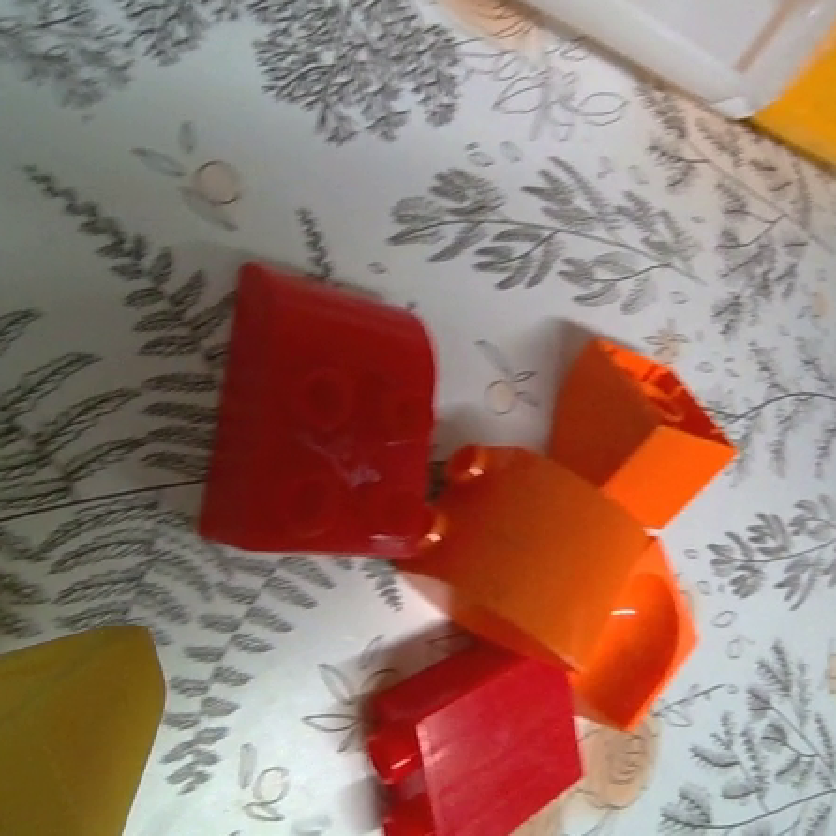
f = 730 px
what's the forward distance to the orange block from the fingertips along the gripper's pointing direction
6.8 centimetres or so.
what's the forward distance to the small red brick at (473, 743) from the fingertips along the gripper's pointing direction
2.4 centimetres or so.
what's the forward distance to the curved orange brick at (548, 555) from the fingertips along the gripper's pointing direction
3.8 centimetres or so.
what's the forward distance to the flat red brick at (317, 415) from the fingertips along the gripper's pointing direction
3.2 centimetres or so.
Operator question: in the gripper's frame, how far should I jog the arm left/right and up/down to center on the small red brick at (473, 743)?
The gripper should go 0.8 centimetres left and 4.7 centimetres down.
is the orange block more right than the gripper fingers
yep
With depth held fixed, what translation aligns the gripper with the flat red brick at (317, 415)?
Jog 3.2 centimetres left and 1.8 centimetres up.
